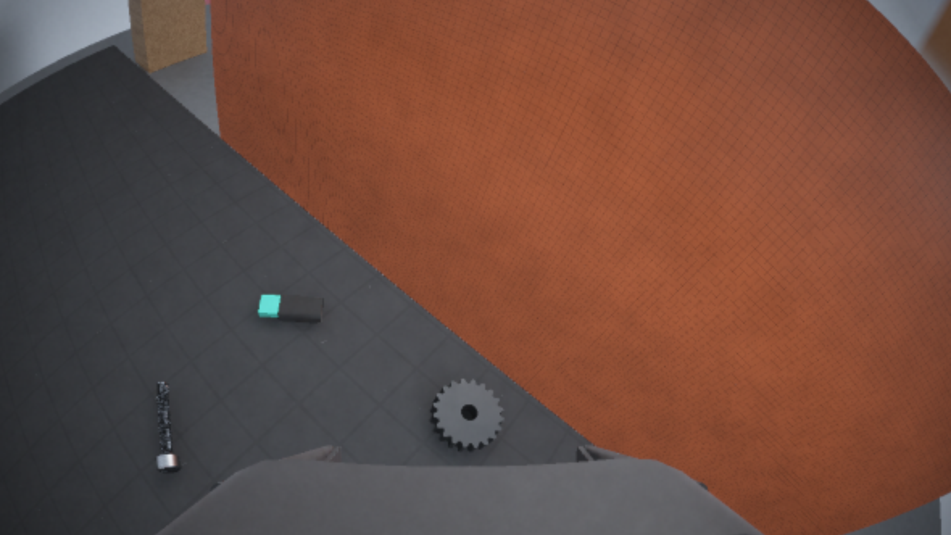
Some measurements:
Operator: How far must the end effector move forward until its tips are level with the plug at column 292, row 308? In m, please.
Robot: 0.158 m.
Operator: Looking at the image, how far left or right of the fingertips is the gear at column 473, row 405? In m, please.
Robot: Right by 0.011 m.
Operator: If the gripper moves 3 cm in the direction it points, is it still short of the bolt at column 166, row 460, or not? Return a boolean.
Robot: True
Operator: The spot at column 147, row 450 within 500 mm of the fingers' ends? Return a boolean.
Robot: True
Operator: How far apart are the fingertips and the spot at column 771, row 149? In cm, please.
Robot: 44.6 cm.
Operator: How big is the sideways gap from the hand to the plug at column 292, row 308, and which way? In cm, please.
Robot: Left by 13.7 cm.
